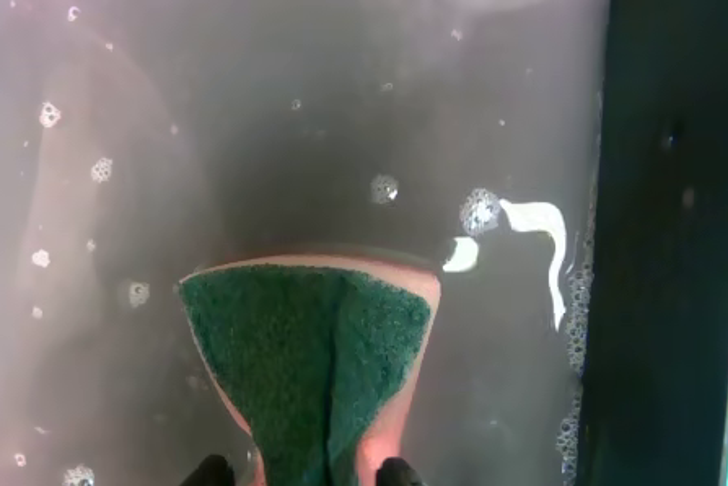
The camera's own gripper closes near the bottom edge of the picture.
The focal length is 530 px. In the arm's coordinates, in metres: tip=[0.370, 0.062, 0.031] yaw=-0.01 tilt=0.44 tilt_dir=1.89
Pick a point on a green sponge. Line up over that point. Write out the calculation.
Green sponge: pixel (308, 331)
Going straight down, the gripper lands at: (299, 482)
Error right in the image ≈ 0.002 m
Error up in the image ≈ 0.027 m
Image right, in the arm's axes = (cos(yaw), sin(yaw)) = (cos(-0.01), sin(-0.01)) = (1.000, -0.010)
Image up, in the arm's axes = (-sin(yaw), cos(yaw)) = (0.010, 1.000)
Move = error right × image right + error up × image up = 0.002 × (1.000, -0.010) + 0.027 × (0.010, 1.000) = (0.002, 0.027) m
New position = tip + move = (0.370, 0.062) + (0.002, 0.027) = (0.372, 0.089) m
Length of the move = √(0.002² + 0.027²) = 0.027 m
Lined up already (within 0.02 m)? 0.027 ≥ 0.02, so no
